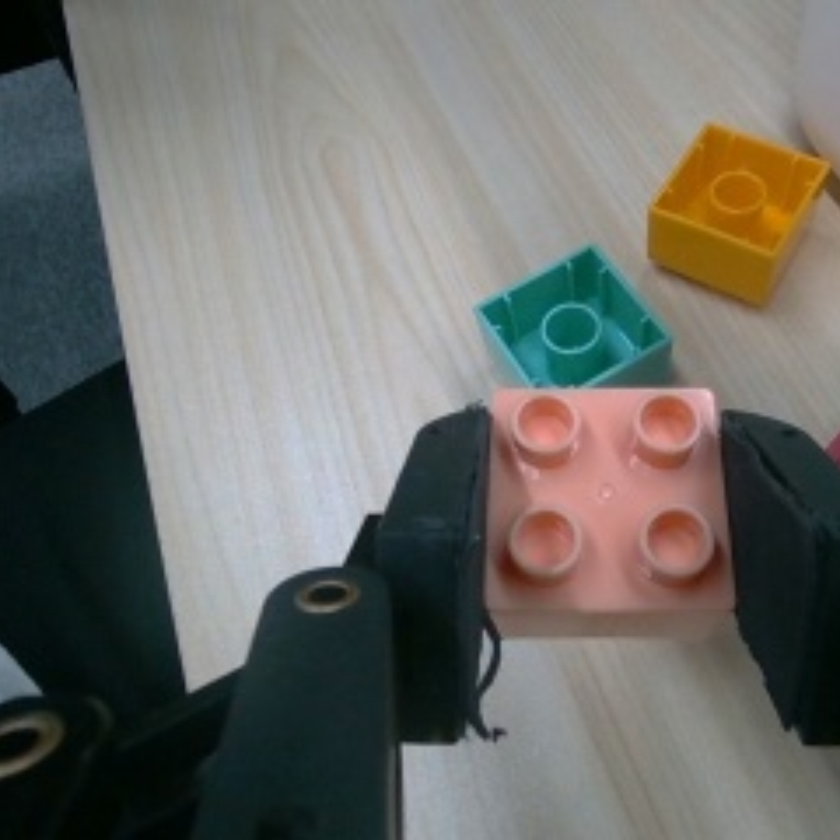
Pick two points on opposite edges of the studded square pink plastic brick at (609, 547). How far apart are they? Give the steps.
True size ≈ 3.4 cm
Opposite edges: (609, 390), (609, 635)
Apparent size = 635 - 390 = 245 px
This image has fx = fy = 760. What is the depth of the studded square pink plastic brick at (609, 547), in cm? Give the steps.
Distance from the camera = focal length * true size / apparent size = 760 * 3.4 / 245 = 10.5 cm
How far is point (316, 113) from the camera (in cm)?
23.6
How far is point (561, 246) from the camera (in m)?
0.202
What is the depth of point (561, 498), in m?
0.101
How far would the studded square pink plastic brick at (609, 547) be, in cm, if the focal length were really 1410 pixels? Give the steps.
Distance from the camera = focal length * true size / apparent size = 1410 * 3.4 / 245 = 19.6 cm
